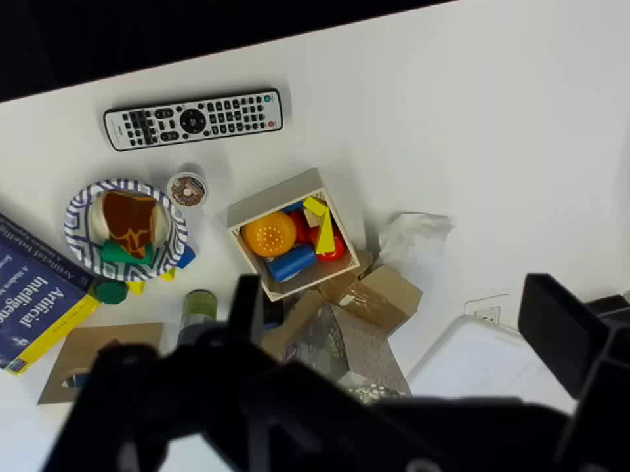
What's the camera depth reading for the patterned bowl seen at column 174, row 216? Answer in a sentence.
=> I'd say 23.5 in.
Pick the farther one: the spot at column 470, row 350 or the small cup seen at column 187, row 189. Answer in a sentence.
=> The spot at column 470, row 350 is further away.
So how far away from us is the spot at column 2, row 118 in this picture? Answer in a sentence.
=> The depth is 21.6 in.
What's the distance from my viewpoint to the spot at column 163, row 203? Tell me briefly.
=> Close to 23.2 in.
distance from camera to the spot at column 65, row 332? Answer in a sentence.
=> Its depth is about 25.9 in.
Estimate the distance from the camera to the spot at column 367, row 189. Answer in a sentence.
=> Its depth is about 26.0 in.
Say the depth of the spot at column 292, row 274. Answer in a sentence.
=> Its depth is about 25.2 in.
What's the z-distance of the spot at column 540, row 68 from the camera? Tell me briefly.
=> Maybe 23.9 in.
